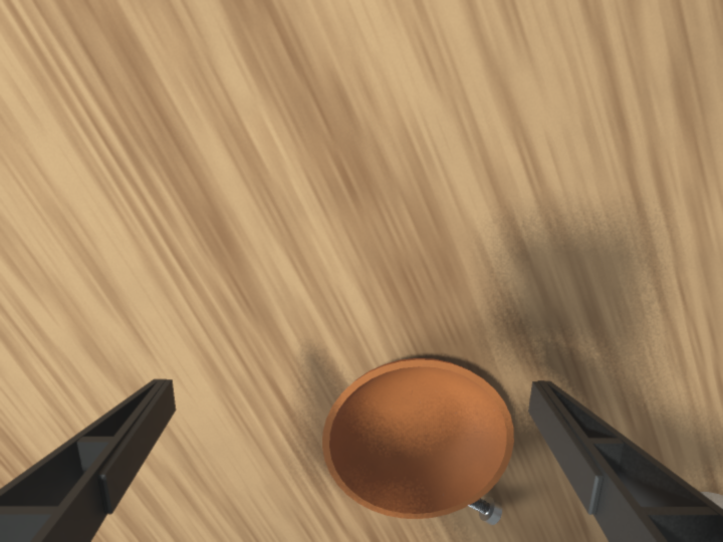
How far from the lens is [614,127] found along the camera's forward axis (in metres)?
0.18

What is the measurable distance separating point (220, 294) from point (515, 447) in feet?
0.50

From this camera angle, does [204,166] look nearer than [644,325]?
Yes

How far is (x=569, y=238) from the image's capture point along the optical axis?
19.3 centimetres

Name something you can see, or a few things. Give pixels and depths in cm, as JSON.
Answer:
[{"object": "bolt", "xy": [488, 510], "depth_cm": 22.8}, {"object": "bowl", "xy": [418, 439], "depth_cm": 22.0}]

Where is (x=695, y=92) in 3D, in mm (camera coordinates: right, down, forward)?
(122, -65, 175)

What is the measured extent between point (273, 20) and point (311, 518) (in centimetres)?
22.5

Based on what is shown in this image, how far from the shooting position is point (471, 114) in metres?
0.18

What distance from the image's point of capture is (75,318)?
0.21 meters

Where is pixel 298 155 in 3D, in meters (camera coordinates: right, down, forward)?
(-0.024, -0.044, 0.183)

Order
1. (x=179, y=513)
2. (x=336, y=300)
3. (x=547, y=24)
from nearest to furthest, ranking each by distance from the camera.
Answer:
(x=547, y=24), (x=336, y=300), (x=179, y=513)

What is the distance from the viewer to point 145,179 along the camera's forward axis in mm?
186

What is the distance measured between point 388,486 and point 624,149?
173 mm

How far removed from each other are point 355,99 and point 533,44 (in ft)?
0.22

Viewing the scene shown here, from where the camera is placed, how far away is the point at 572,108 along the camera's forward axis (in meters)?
0.18

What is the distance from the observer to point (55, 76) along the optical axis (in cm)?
17.4

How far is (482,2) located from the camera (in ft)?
0.54
